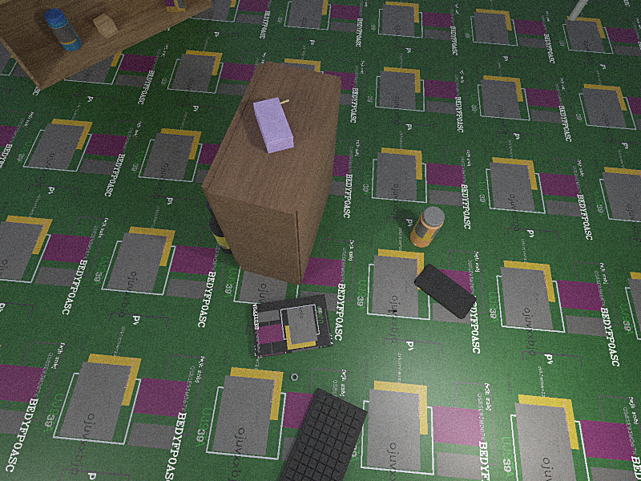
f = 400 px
**Does the camera see the book located at 291,325 at a greater distance than the block located at 273,125?**
Yep

**How much greater is the camera distance to point 44,99 than to point 485,414 in centimetres? Tell me briefly.**
Behind point 485,414, at a greater camera distance, sits point 44,99, by 36.3cm.

**What's the camera depth reading for the phone located at 445,291 in centimetres? Tell me briefly.**
The phone located at 445,291 lies at roughly 107.0cm from the camera.

